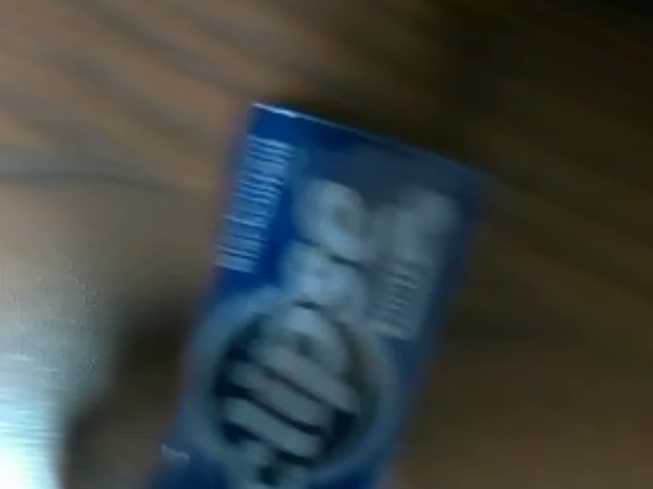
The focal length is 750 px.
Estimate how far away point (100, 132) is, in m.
0.136
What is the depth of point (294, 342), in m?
0.114
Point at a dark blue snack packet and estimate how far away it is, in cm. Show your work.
Pixel: (351, 208)
Opposite edges: (194, 336), (409, 400)
Span in pixels = √((409 - 194)² + (400 - 336)²) = 224 px
Physical span ≈ 3.5 cm
Depth = focal length × physical span / span in pixels = 750 × 3.5 / 224 = 11.7 cm
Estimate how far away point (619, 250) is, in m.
0.137
